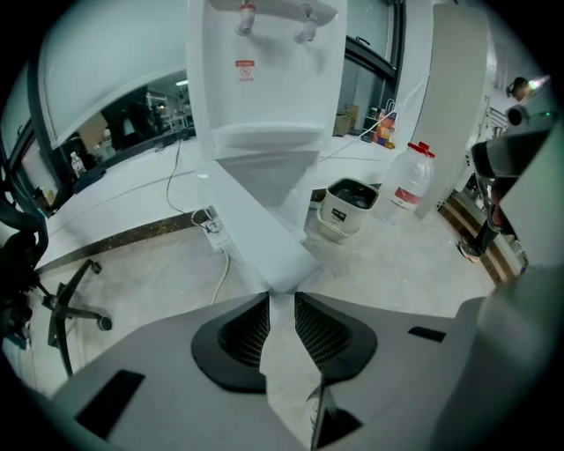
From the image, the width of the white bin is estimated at 171 mm.
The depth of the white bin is 454 mm.
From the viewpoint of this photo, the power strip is 597 mm away.
